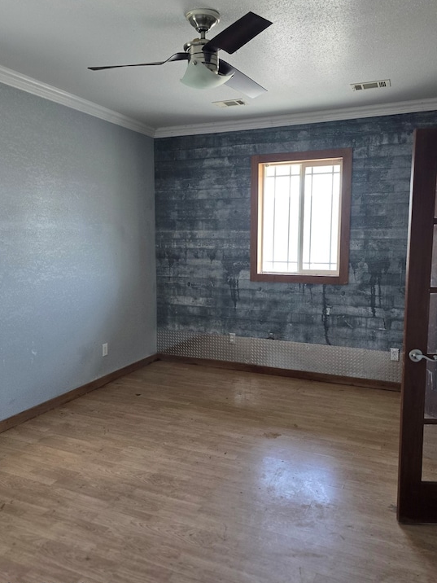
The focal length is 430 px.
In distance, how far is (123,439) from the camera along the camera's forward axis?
10.7 feet

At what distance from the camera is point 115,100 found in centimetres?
389

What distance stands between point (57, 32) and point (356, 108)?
278 centimetres

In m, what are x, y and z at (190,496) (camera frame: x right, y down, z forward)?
(-0.17, 1.19, 2.54)

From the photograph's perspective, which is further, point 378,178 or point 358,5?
point 378,178

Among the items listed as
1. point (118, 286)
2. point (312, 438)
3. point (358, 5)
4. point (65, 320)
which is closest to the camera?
point (358, 5)

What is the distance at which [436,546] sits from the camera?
2.14m

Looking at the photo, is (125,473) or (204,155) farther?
(204,155)

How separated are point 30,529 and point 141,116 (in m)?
3.75

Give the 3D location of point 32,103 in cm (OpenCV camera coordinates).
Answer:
(-151, -153, 346)

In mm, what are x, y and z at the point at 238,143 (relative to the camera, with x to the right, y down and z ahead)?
(224, -1623, 4703)

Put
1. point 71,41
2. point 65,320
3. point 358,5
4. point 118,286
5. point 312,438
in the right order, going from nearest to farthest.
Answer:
point 358,5 → point 71,41 → point 312,438 → point 65,320 → point 118,286

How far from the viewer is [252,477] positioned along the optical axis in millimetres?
2742

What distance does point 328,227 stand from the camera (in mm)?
4504

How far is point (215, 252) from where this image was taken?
4.95 meters

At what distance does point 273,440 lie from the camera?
3.27m

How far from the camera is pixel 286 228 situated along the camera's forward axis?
4.70m

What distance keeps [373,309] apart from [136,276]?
2.57 m

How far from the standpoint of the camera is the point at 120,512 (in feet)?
7.82

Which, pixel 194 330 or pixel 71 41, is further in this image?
pixel 194 330

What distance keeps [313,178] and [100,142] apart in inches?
86.9

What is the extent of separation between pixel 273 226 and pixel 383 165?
127 centimetres

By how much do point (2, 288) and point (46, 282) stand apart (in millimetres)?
437
